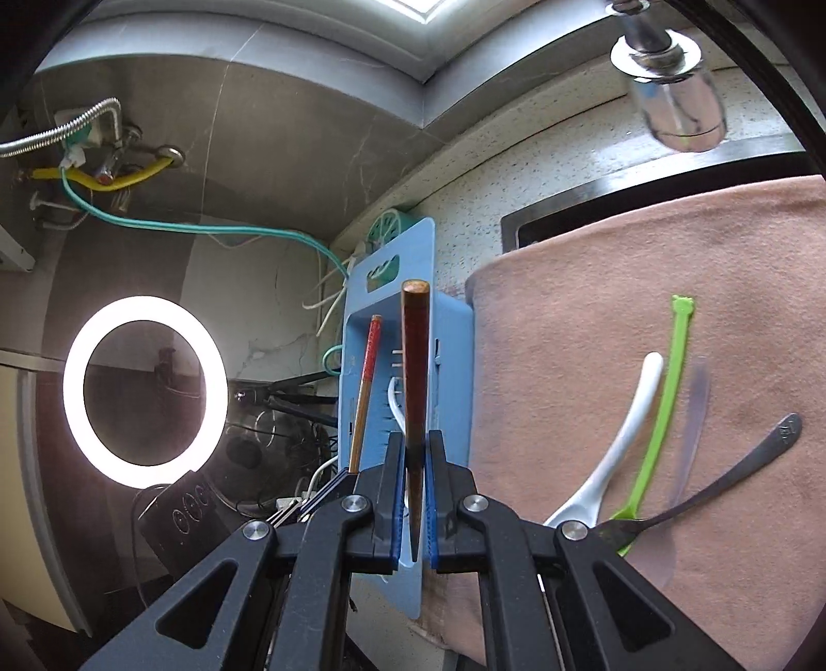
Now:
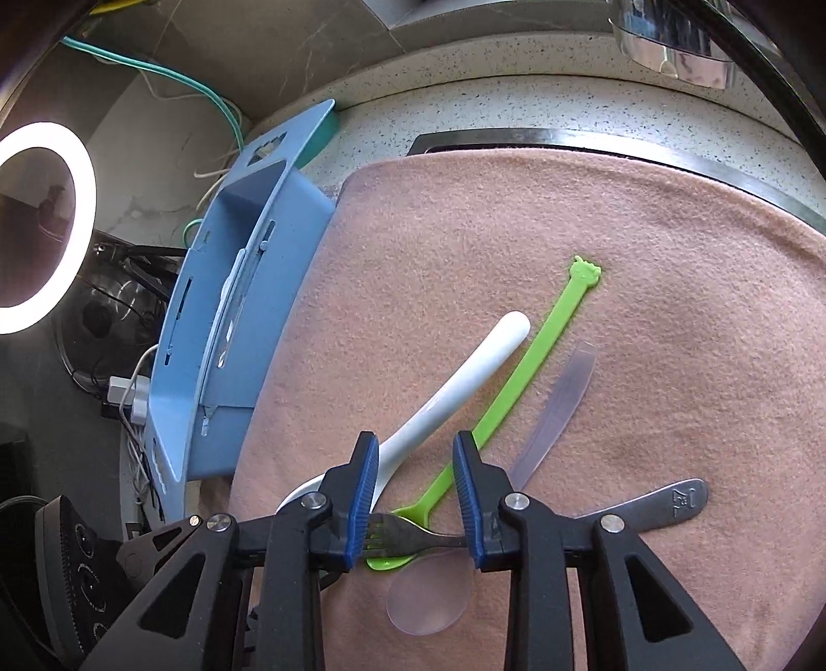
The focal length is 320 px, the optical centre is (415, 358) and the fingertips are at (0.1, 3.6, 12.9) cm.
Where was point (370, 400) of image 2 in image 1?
[573, 448]
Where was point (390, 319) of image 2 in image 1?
[566, 386]
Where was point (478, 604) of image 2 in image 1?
[681, 559]
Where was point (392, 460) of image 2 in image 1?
[604, 482]
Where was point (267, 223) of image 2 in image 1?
[434, 342]
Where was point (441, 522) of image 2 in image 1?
[646, 511]
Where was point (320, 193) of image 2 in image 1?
[451, 298]
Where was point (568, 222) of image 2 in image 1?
[659, 271]
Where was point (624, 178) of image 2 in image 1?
[680, 217]
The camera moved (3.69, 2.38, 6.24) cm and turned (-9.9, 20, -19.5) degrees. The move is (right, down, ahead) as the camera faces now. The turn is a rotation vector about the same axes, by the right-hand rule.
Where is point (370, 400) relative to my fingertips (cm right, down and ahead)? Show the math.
Same point in image 1: (573, 448)
Lens distortion: too large to triangulate
Depth by eye ~ 15.9 cm
Right of the camera = (x - centre x) * depth / focal length = (370 - 415) * 15.9 / 320 = -2.2 cm
Down from the camera = (y - centre y) * depth / focal length = (400 - 358) * 15.9 / 320 = 2.1 cm
From the fingertips = (right, down, depth) - fingertips = (-2.2, 2.1, 15.9) - (0.1, 3.6, 12.9) = (-2.3, -1.5, 3.0) cm
Between the fingers? no
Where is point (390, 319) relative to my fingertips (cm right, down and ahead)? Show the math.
Same point in image 1: (566, 386)
Lens distortion: too large to triangulate
Depth by eye ~ 16.4 cm
Right of the camera = (x - centre x) * depth / focal length = (390 - 415) * 16.4 / 320 = -1.3 cm
Down from the camera = (y - centre y) * depth / focal length = (319 - 358) * 16.4 / 320 = -2.0 cm
From the fingertips = (right, down, depth) - fingertips = (-1.3, -2.0, 16.4) - (0.1, 3.6, 12.9) = (-1.4, -5.6, 3.5) cm
Between the fingers? no
